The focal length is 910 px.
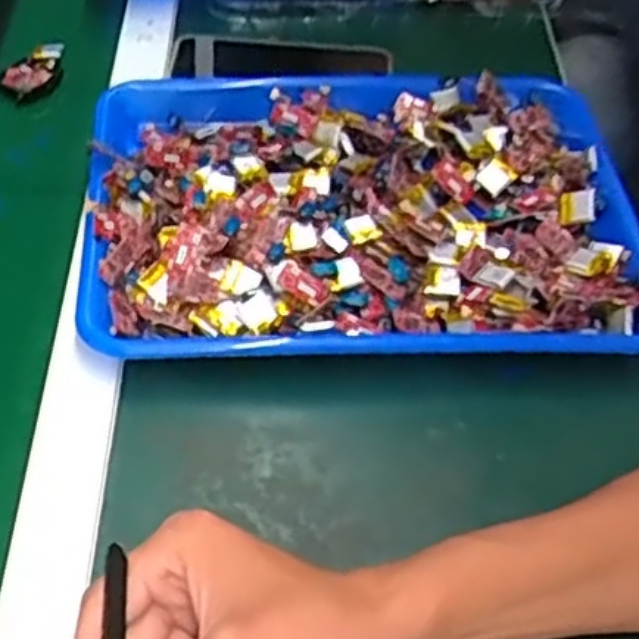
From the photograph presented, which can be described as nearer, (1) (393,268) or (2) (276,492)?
(2) (276,492)

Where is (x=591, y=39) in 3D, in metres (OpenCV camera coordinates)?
(0.225, -0.235, 0.834)

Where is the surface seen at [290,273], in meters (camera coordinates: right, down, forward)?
(-0.017, -0.025, 0.507)

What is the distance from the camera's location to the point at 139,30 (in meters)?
0.73

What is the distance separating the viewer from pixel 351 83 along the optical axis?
2.112 feet

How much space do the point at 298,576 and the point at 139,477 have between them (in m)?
0.14

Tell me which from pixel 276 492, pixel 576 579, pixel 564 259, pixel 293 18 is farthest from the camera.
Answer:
pixel 293 18

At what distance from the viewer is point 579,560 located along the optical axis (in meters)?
0.38

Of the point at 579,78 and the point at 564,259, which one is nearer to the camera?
the point at 564,259

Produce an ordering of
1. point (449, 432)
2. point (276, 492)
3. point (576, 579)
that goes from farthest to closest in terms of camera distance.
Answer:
point (449, 432) > point (276, 492) > point (576, 579)

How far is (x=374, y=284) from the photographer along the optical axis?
53.3cm

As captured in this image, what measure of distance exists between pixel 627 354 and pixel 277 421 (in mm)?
190

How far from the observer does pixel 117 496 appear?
0.45 metres

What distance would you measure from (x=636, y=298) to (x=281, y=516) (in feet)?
0.77

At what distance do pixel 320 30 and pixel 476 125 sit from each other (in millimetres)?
169

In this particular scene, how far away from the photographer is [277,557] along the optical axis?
356mm

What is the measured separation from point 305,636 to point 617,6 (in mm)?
644

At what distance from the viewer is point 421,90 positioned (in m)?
0.66

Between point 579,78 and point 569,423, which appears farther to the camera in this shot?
point 579,78

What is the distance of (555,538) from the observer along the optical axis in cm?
38.4

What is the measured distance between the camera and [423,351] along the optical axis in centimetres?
49.7

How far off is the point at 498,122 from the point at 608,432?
0.23m

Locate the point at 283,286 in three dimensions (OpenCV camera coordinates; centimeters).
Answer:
(-2.1, -1.7, 50.8)
